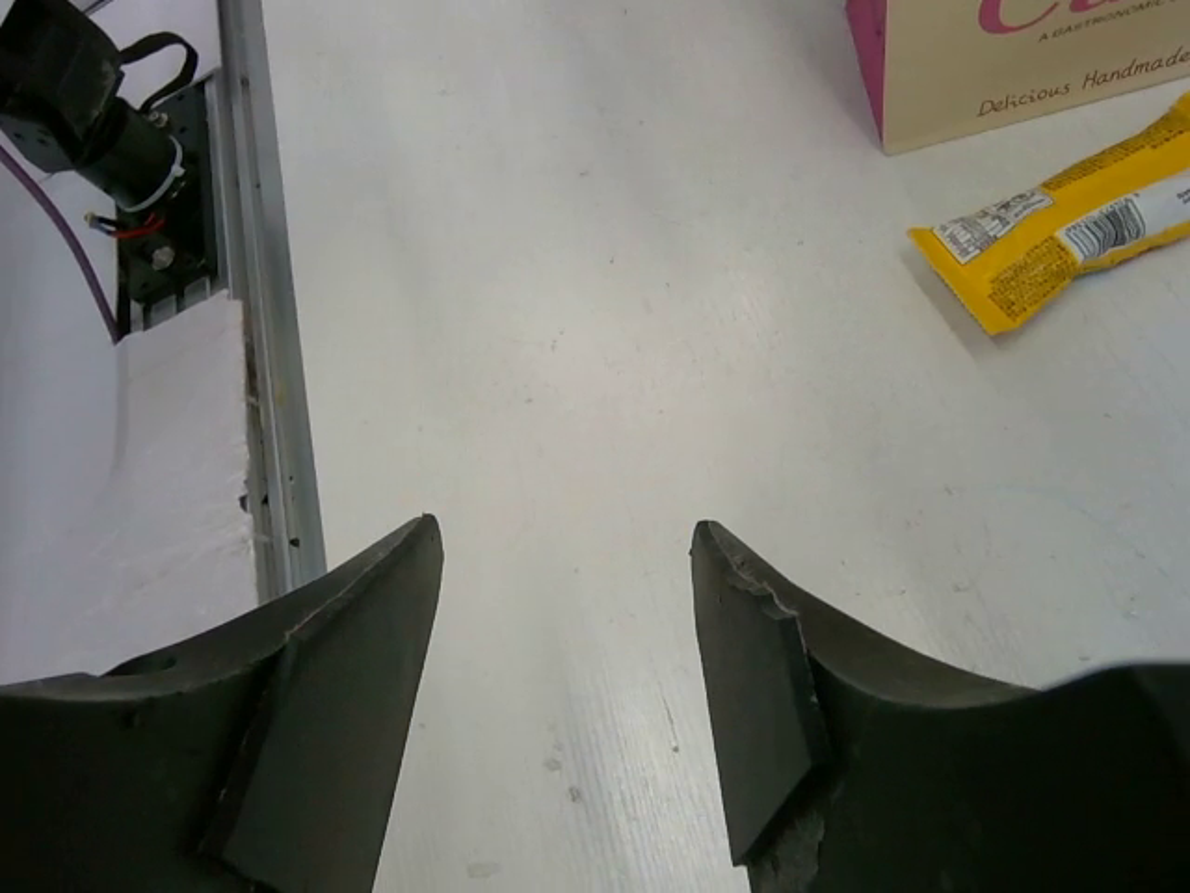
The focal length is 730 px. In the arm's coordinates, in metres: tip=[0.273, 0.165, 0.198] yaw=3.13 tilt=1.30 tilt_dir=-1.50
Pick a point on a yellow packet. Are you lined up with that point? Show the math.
Yellow packet: at (1118, 205)
Going straight down, the gripper lands at: (707, 657)
Error right in the picture ≈ 0.181 m
Error up in the picture ≈ 0.165 m
Picture right, in the arm's axes = (cos(yaw), sin(yaw)) = (cos(3.13), sin(3.13)) = (-1.000, 0.012)
Picture up, in the arm's axes = (-sin(yaw), cos(yaw)) = (-0.012, -1.000)
Move = error right · picture right + error up · picture up = 0.181 · (-1.000, 0.012) + 0.165 · (-0.012, -1.000) = (-0.183, -0.163) m
Goal = tip + move = (0.273, 0.165) + (-0.183, -0.163) = (0.090, 0.002) m
Length of the move = √((-0.183)² + (-0.163)²) = 0.245 m
Lined up (within 0.02 m)? 0.245 ≥ 0.02, so no
